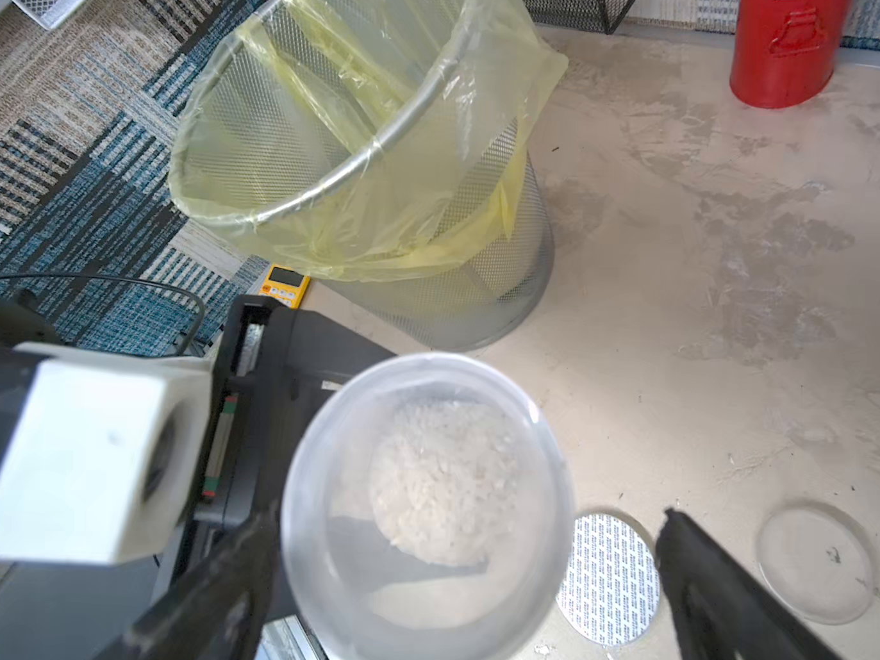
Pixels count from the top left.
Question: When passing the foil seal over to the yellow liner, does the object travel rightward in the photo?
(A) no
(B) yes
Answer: A

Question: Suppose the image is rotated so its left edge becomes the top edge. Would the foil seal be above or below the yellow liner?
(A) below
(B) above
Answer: A

